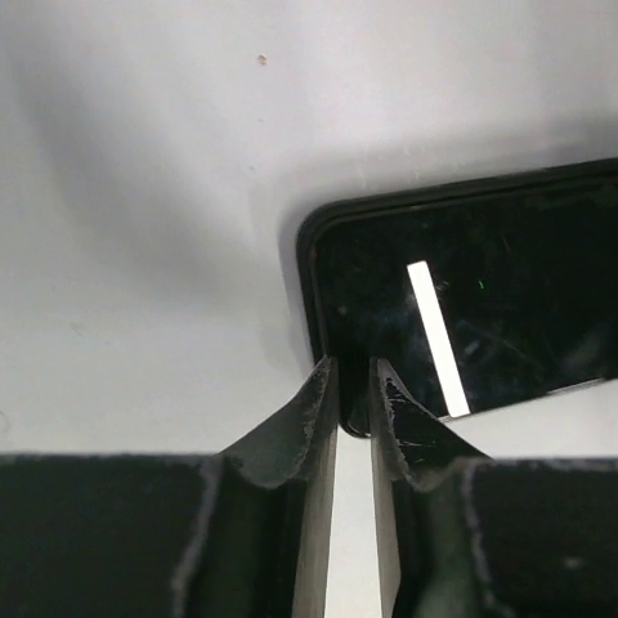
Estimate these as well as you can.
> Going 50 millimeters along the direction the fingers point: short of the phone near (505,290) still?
no
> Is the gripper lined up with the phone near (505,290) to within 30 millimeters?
no
